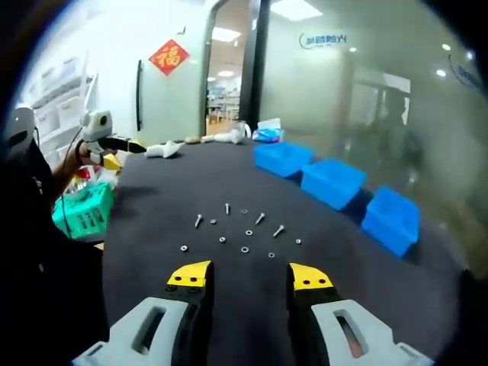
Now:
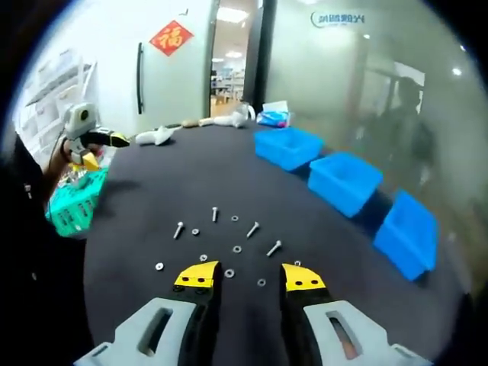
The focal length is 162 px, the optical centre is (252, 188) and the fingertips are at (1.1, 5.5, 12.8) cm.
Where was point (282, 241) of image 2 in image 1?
[285, 225]
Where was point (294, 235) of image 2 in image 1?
[293, 223]
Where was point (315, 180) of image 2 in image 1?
[307, 182]
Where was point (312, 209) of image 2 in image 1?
[306, 205]
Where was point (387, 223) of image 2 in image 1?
[371, 210]
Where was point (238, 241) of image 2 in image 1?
[248, 227]
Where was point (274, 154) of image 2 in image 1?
[271, 164]
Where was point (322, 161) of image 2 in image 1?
[313, 166]
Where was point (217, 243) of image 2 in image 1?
[231, 230]
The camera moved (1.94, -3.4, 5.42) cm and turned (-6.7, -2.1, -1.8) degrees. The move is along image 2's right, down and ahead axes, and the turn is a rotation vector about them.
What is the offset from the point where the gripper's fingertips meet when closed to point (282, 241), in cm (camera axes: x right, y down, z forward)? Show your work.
In image 1: (285, 225)
Lens distortion: small
With the camera's turn undone = (285, 225) rotated by (6.7, 2.1, 1.8) degrees = (290, 207)
Disparity in y = 207 - 241 = -34 px
Pixels from centre = 207 - 188 = 19 px
Depth = (focal length × move down - pixels from centre × move ahead) / disparity = (162 × (-3.4) - 19 × 5.42) / (-34) = (-550.8 - 102.98) / (-34) = -653.78 / (-34) = 19.2 cm
Right of the camera ≈ 3.8 cm
Down from the camera ≈ 6.6 cm
From the fingertips = (right, down, depth) - fingertips = (3.8, 6.6, 19.2) - (1.1, 5.5, 12.8) = (2.7, 1.1, 6.4) cm
Between the fingers? no
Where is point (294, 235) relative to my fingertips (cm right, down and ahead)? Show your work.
In image 1: (293, 223)
Lens distortion: small
With the camera's turn undone = (293, 223) rotated by (6.7, 2.1, 1.8) degrees = (298, 205)
Disparity in y = 205 - 235 = -30 px
Pixels from centre = 205 - 188 = 17 px
Depth = (focal length × move down - pixels from centre × move ahead) / disparity = (162 × (-3.4) - 17 × 5.42) / (-30) = (-550.8 - 92.14) / (-30) = -642.94 / (-30) = 21.4 cm
Right of the camera ≈ 6.0 cm
Down from the camera ≈ 6.7 cm
From the fingertips = (right, down, depth) - fingertips = (6.0, 6.7, 21.4) - (1.1, 5.5, 12.8) = (4.9, 1.2, 8.6) cm
Between the fingers? no
